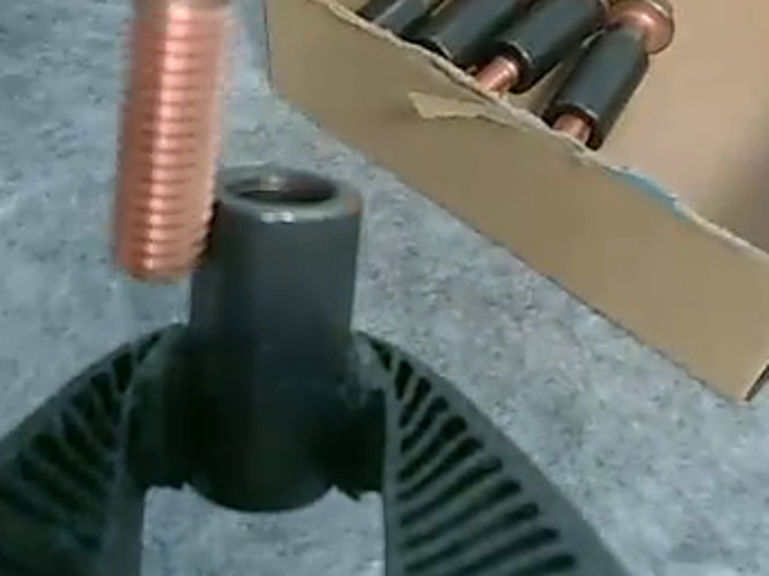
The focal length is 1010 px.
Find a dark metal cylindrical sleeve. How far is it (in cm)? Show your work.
Position in the image: (597, 93)
Edge pixels: (577, 66), (629, 100)
Size in the image = √((629 - 577)² + (100 - 66)²) = 62 px
Real size ≈ 1.7 cm
Depth = focal length · real size / size in the image = 1010 · 1.7 / 62 = 27.7 cm
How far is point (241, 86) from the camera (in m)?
0.296
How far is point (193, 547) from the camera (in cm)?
20.9
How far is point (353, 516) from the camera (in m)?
0.214
